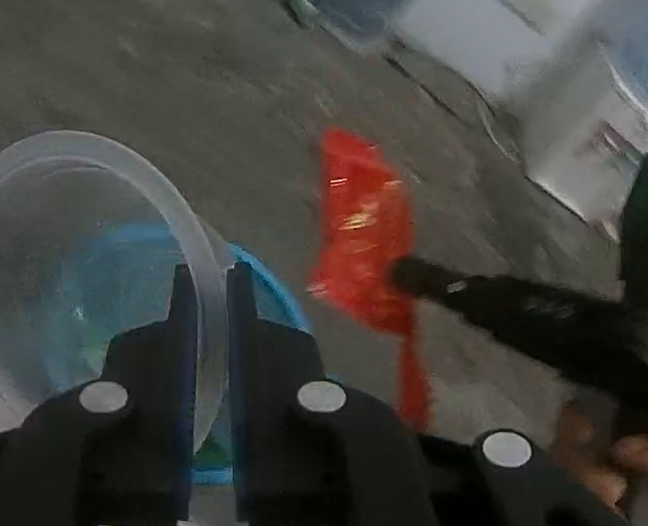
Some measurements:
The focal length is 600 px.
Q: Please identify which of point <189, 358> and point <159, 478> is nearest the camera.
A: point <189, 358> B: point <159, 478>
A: B
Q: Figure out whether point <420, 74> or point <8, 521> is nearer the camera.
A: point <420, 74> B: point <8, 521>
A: B
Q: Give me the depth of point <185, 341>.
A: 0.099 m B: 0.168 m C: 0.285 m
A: A
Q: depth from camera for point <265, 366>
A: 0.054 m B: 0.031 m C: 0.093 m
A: C
